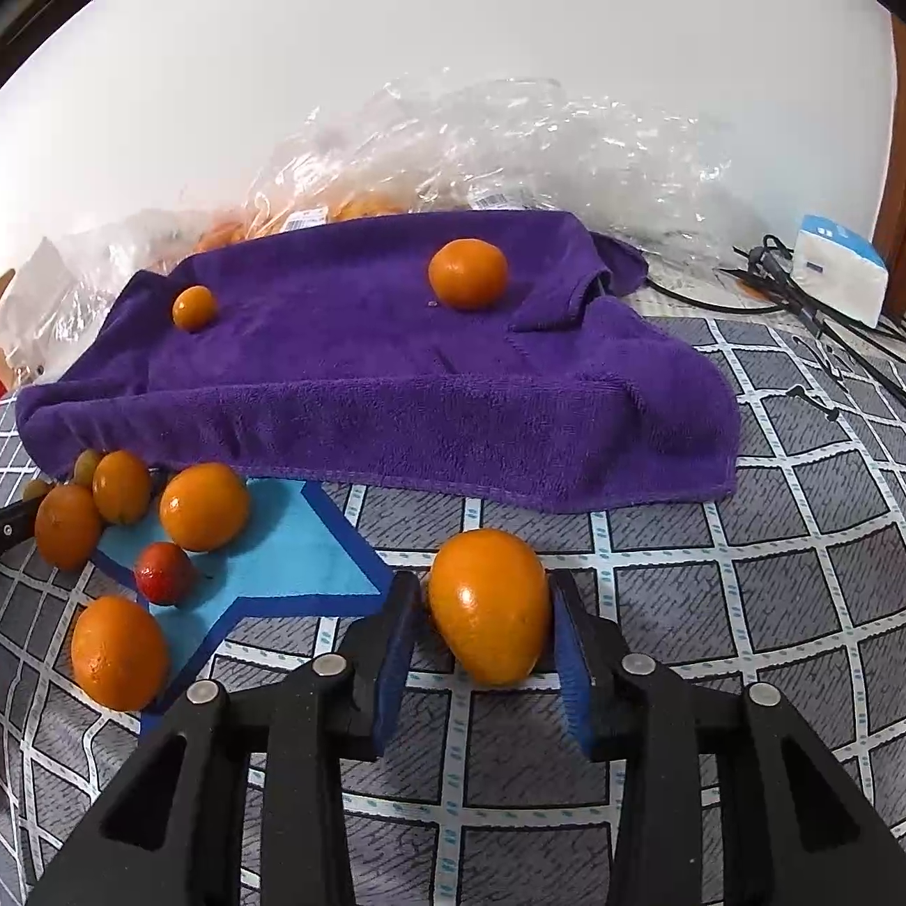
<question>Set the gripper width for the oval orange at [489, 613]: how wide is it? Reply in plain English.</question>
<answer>The span of the oval orange at [489, 613] from edge to edge is 30 millimetres.</answer>
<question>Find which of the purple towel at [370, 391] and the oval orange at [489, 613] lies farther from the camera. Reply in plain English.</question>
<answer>Ranking the purple towel at [370, 391] and the oval orange at [489, 613] by depth, the farther comes out as the purple towel.</answer>
